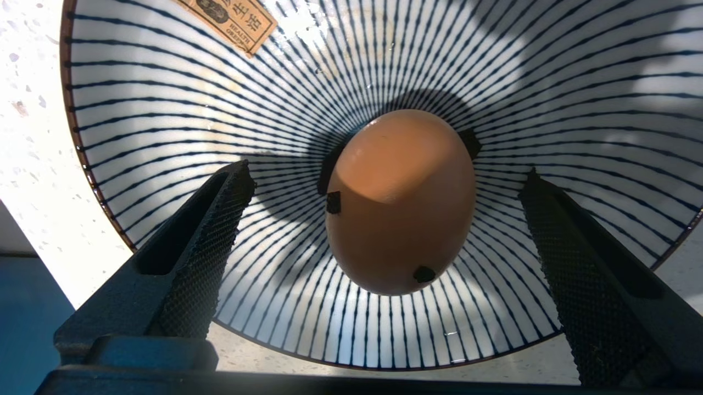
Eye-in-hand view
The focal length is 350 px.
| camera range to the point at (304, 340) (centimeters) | 15.7 |
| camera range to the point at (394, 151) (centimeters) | 9.3 |
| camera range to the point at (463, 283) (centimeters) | 15.2 |
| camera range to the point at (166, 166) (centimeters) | 12.2 |
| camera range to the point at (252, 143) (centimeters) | 12.5 |
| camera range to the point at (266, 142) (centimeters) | 12.5 |
